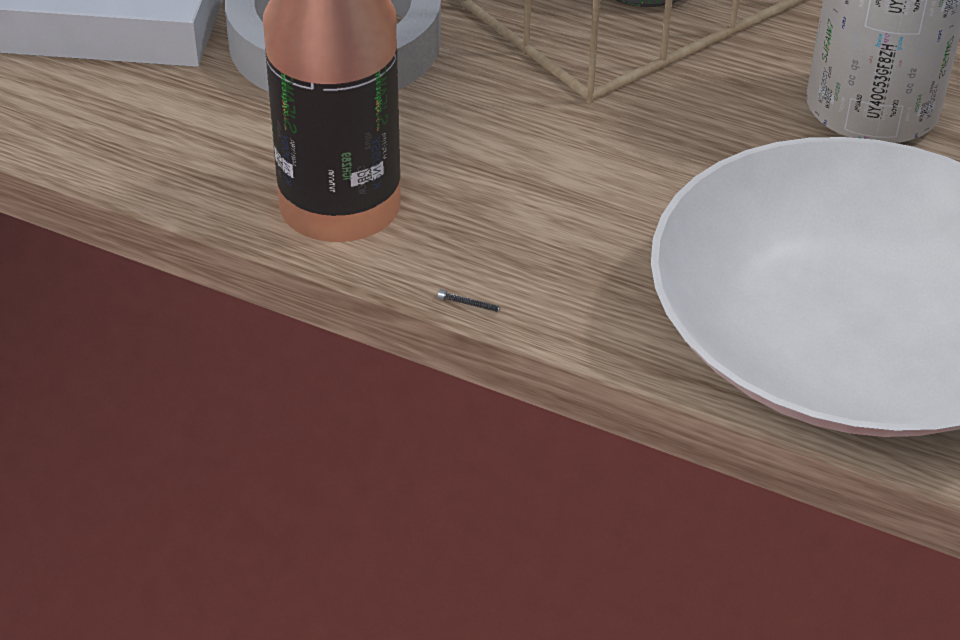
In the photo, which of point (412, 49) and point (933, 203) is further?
point (412, 49)

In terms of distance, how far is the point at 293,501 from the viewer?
1539 millimetres

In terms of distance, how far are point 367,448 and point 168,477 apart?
0.179 m

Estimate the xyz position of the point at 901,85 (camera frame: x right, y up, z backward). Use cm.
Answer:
(18.7, 10.4, -77.8)

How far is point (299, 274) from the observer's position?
2.437 feet

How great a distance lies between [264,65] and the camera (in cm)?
82.3

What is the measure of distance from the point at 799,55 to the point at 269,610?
77.5 cm

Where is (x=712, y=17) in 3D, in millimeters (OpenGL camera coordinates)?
(117, 152, -882)

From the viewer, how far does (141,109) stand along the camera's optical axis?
82.2 centimetres

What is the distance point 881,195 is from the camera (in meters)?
0.751

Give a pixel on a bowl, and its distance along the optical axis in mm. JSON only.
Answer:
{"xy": [823, 281], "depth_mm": 736}

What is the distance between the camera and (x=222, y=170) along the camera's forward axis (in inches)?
31.11

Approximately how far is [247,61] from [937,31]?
12.47 inches

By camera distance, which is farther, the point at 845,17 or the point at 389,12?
the point at 845,17

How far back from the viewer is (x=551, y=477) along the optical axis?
1.562 m

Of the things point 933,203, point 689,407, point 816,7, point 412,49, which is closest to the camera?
point 689,407

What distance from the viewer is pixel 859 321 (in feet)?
2.357

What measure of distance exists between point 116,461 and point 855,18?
977 millimetres
